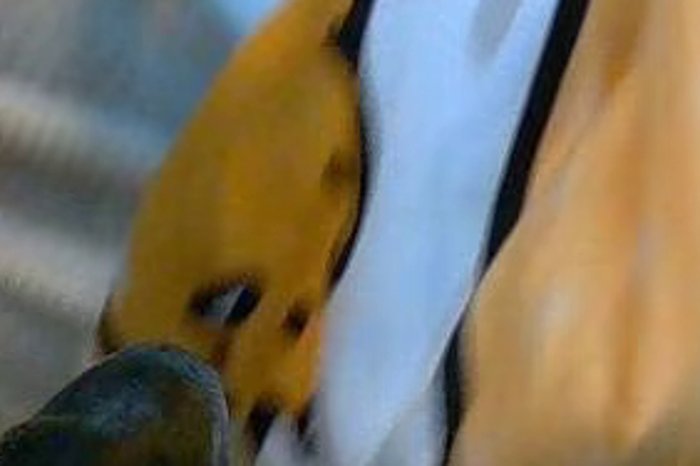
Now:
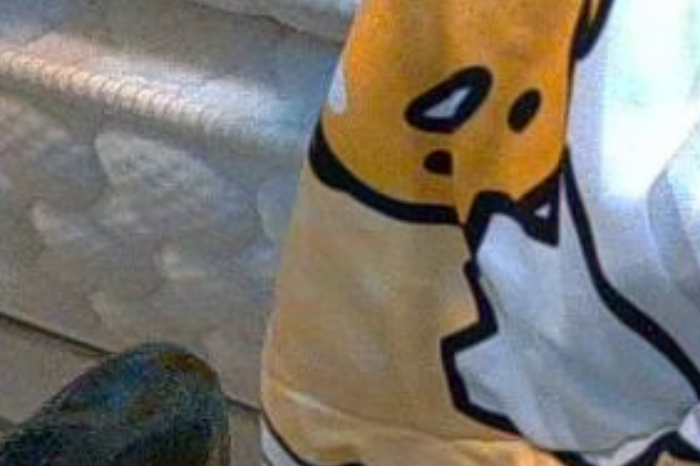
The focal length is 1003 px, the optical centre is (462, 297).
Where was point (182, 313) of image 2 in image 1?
hidden
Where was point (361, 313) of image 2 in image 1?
out of view
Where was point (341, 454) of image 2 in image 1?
out of view
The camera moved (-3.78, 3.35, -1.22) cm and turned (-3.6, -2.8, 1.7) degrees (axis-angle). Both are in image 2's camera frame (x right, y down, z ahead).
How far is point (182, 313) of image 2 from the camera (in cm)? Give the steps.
Same point in image 1: hidden, so can't triangulate
Depth by eye ≈ 43.2 cm
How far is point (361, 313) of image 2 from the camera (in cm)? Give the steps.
Same point in image 1: out of view, so can't triangulate
Depth by eye ≈ 29.5 cm
